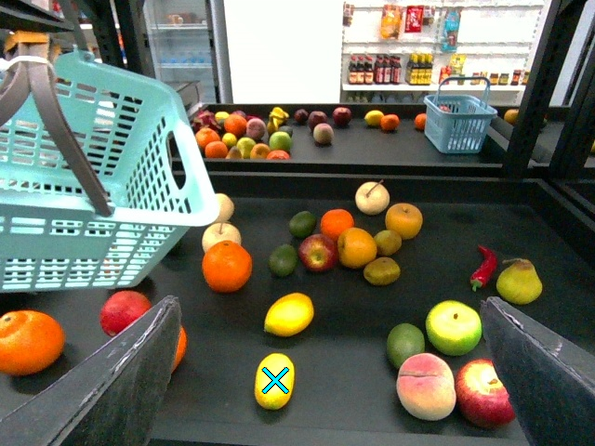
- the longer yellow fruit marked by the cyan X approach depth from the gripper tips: 25.7 cm
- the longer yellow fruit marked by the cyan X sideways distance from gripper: 3.9 cm left
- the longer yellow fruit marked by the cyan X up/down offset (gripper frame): 36.5 cm down
